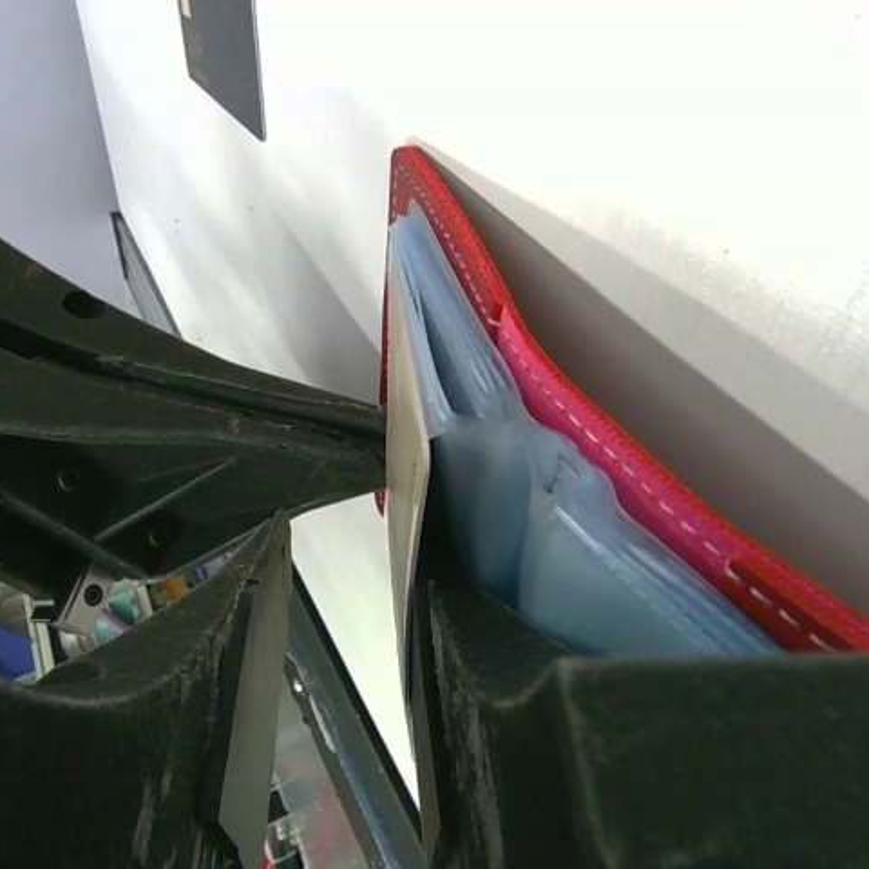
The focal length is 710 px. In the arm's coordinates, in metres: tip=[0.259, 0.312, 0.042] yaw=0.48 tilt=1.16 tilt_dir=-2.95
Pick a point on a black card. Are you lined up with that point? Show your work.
Black card: at (218, 28)
Where the gripper would land if it went straight down: (459, 496)
Error right in the image ≈ -0.147 m
Error up in the image ≈ 0.082 m
Image right, in the arm's axes = (cos(yaw), sin(yaw)) = (cos(0.48), sin(0.48)) = (0.887, 0.462)
Image up, in the arm's axes = (-sin(yaw), cos(yaw)) = (-0.462, 0.887)
Move = error right × image right + error up × image up = -0.147 × (0.887, 0.462) + 0.082 × (-0.462, 0.887) = (-0.168, 0.005) m
New position = tip + move = (0.259, 0.312) + (-0.168, 0.005) = (0.091, 0.317) m
Length of the move = √((-0.168)² + 0.005²) = 0.168 m
Lined up (within 0.02 m)? 0.168 ≥ 0.02, so no
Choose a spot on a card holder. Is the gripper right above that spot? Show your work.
Card holder: at (797, 614)
Where the gripper would land if it went straight down: (459, 496)
Error right in the image ≈ 0.078 m
Error up in the image ≈ 0.046 m (as if seen from straight overhead; perspective puts the point's pixel below the landing spot)
Image right, in the arm's axes = (cos(yaw), sin(yaw)) = (cos(0.48), sin(0.48)) = (0.887, 0.462)
Image up, in the arm's axes = (-sin(yaw), cos(yaw)) = (-0.462, 0.887)
Move = error right × image right + error up × image up = 0.078 × (0.887, 0.462) + 0.046 × (-0.462, 0.887) = (0.048, 0.077) m
New position = tip + move = (0.259, 0.312) + (0.048, 0.077) = (0.307, 0.389) m
Length of the move = √(0.048² + 0.077²) = 0.091 m
Lined up (within 0.02 m)? 0.091 ≥ 0.02, so no
